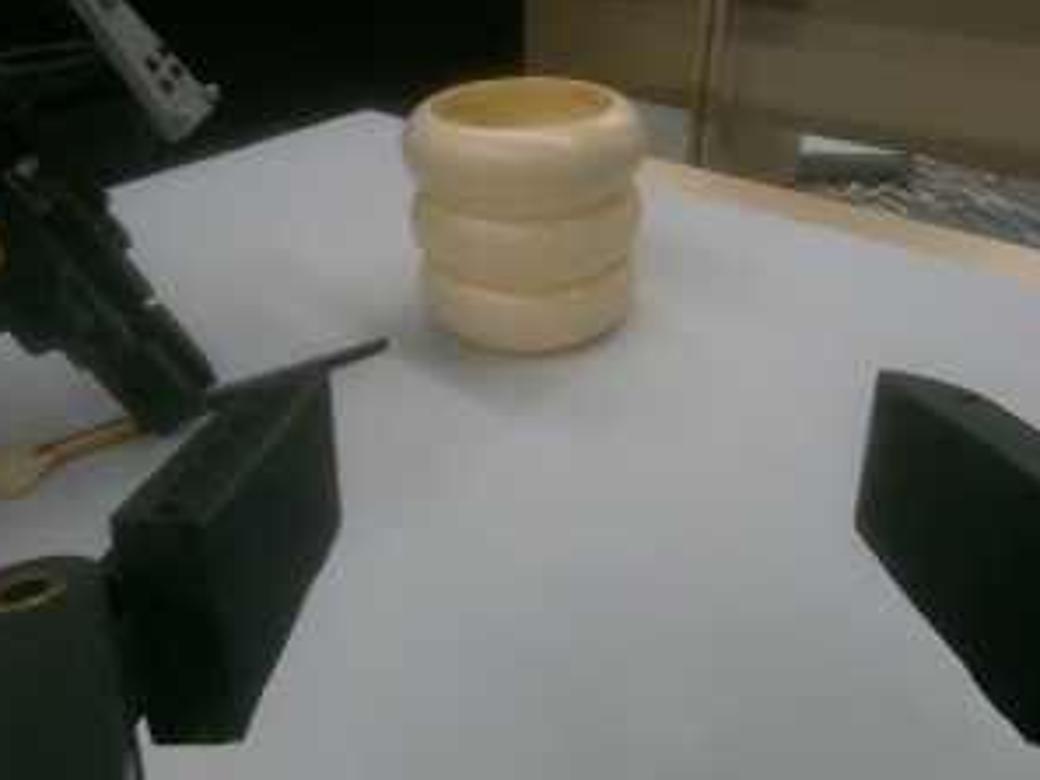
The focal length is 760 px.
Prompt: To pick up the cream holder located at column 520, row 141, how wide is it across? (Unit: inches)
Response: Approx. 3.8 in

